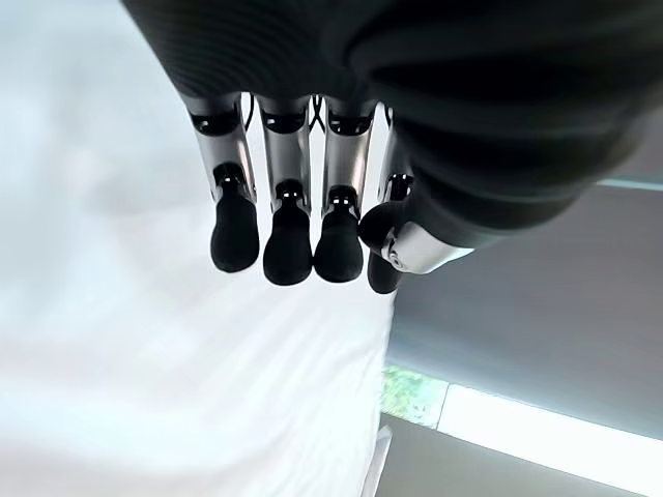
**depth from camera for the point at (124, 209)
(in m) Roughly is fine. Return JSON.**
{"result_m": 0.13}

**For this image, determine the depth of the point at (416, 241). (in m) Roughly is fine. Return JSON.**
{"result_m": 0.10}

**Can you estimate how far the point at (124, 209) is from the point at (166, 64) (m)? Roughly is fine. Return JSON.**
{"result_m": 0.08}

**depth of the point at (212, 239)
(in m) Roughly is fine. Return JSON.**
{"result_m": 0.12}

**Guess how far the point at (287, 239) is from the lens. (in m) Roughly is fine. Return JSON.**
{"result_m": 0.12}

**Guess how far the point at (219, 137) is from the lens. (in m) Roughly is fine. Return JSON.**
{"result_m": 0.12}

